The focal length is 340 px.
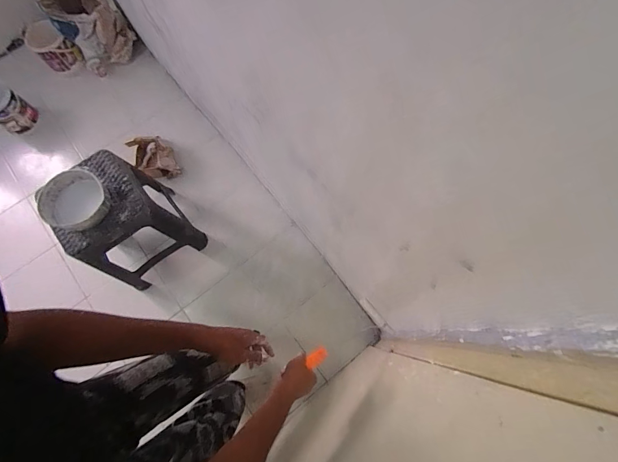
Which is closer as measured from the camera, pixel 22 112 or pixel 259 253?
pixel 259 253

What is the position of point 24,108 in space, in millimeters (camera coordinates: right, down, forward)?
(-1543, -663, 1820)

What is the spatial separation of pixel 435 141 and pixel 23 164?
7.372 ft

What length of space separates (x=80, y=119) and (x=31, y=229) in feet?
2.253

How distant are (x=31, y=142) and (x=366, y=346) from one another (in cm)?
211.6

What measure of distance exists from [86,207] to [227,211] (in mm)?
675

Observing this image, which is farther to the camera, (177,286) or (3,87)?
(3,87)

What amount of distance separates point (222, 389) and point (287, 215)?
78.4cm

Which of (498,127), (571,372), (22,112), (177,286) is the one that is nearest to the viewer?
(571,372)

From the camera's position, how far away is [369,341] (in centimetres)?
143.1

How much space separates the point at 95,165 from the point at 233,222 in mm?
634

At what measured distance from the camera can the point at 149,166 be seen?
5.586ft

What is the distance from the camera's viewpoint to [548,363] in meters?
0.359

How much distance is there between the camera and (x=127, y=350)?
521mm

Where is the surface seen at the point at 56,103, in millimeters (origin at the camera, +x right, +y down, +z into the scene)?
(-1431, -724, 1907)

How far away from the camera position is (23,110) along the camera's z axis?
71.18 inches

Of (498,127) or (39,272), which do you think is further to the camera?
(39,272)

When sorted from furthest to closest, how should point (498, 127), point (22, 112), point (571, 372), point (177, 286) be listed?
1. point (22, 112)
2. point (177, 286)
3. point (498, 127)
4. point (571, 372)

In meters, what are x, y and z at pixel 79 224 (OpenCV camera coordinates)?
(-0.726, -0.020, 1.066)

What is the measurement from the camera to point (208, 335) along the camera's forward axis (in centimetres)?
56.2

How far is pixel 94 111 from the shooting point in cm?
189.4

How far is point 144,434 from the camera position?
750 mm

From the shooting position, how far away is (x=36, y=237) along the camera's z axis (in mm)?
1907
